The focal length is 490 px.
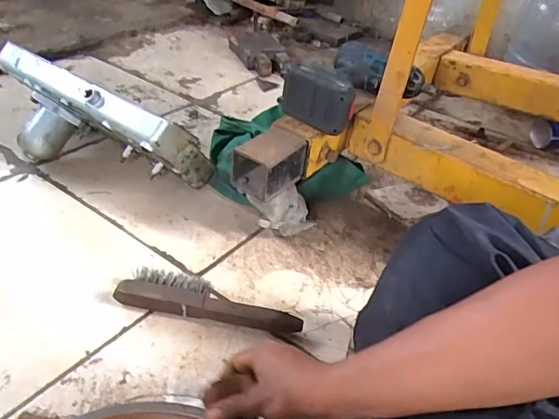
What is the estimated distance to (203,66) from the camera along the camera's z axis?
128.3 centimetres

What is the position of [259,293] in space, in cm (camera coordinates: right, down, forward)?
(-2.8, 11.9, 68.6)

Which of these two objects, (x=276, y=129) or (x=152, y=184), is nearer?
(x=276, y=129)

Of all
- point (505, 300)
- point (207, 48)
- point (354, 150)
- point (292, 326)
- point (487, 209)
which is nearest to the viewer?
point (505, 300)

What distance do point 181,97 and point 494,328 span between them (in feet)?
3.12

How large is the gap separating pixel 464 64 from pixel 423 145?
428 millimetres

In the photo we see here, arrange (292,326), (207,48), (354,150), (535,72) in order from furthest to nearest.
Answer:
(207,48) → (535,72) → (354,150) → (292,326)

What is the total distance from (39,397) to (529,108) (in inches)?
40.42

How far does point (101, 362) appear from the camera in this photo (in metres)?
0.57

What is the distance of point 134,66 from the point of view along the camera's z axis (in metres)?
1.25

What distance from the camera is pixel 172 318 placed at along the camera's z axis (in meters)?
0.62

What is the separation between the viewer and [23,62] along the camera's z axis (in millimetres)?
833

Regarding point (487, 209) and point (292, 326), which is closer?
point (487, 209)

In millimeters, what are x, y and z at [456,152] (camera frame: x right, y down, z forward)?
(258, -83, 716)

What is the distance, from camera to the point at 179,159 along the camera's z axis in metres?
0.77

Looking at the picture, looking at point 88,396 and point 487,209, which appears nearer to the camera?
point 487,209

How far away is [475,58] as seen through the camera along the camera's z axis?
1057 millimetres

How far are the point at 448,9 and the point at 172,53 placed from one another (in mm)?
847

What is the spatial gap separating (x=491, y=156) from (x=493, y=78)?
1.311ft

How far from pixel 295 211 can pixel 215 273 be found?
15.3cm

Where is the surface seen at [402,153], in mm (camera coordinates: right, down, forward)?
(189, -86, 751)

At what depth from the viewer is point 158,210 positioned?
2.632 feet

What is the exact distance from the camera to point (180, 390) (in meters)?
0.55
